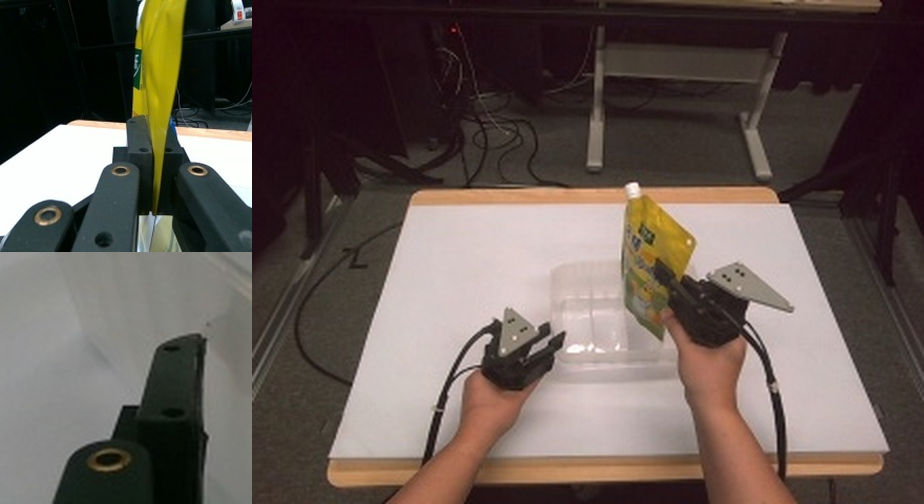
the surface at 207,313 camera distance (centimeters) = 9.8
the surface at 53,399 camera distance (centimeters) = 18.6
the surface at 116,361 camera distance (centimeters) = 18.4
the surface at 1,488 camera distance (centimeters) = 16.6
